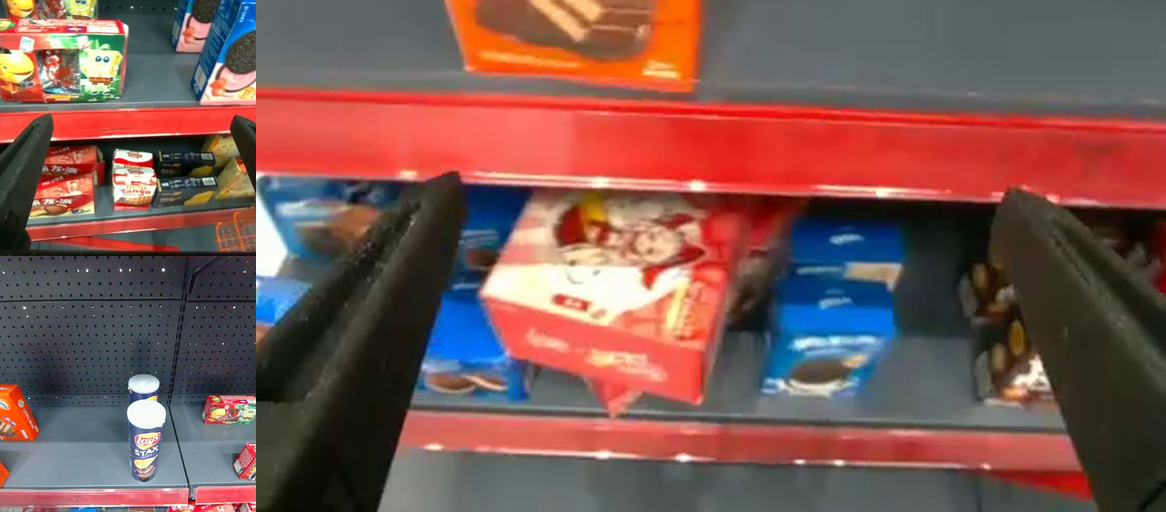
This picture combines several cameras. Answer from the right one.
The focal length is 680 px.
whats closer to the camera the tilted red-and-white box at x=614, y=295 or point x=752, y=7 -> point x=752, y=7
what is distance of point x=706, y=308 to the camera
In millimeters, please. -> 439
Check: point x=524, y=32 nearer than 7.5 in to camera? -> no
